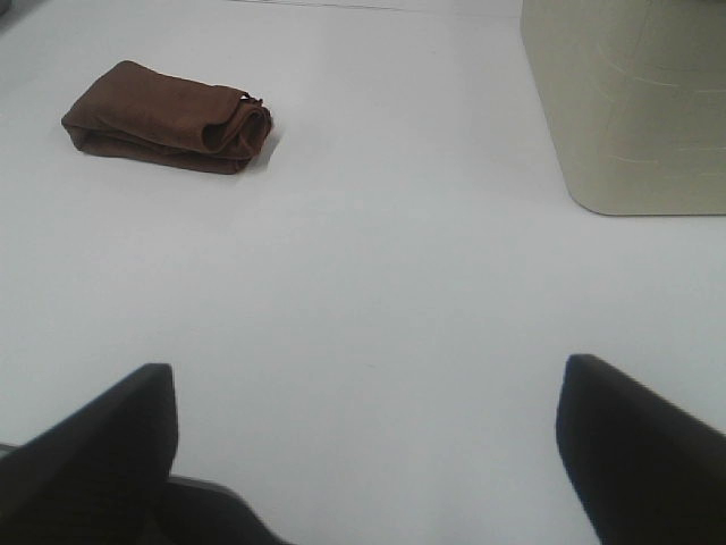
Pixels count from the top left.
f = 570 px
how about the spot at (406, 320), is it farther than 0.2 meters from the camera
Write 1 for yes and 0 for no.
1

